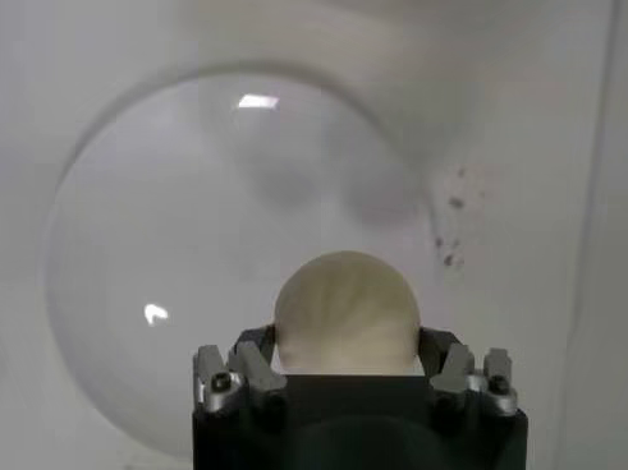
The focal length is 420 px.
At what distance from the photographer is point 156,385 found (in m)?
0.347

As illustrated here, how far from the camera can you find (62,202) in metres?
0.316

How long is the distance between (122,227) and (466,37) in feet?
1.163

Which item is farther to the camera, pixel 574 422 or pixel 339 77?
pixel 574 422

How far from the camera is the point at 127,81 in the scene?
34.2cm

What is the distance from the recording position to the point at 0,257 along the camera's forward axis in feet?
1.083

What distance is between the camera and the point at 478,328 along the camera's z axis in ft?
1.350

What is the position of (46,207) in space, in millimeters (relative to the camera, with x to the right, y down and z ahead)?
(-211, -22, 335)

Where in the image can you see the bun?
(347, 314)

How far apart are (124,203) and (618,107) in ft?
1.599

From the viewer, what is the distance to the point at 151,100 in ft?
1.053

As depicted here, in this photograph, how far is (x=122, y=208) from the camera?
33.6cm

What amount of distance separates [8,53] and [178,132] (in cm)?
14.0

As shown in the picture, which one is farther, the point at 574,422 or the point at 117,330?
the point at 574,422

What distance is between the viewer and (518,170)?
412 mm

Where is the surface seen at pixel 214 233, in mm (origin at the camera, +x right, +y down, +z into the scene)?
(-84, -2, 355)

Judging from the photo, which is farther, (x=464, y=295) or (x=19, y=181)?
(x=464, y=295)

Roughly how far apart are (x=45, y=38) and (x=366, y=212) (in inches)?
11.52
